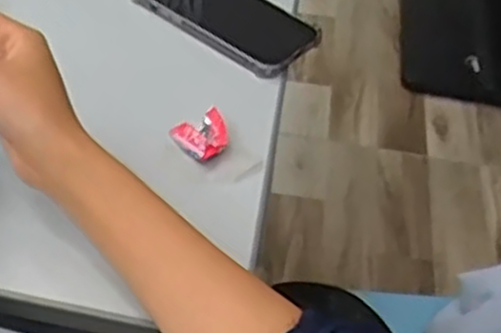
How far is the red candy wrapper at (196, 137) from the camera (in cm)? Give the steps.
Edge pixels: (173, 142), (223, 116)
Physical span ≈ 4.2 cm
Apparent span = √((223 − 173)² + (142 − 116)²) = 56 px
Focal length ≈ 750 px
Distance = focal length × physical span ÷ apparent span = 750 × 4.2 ÷ 56 = 56.2 cm
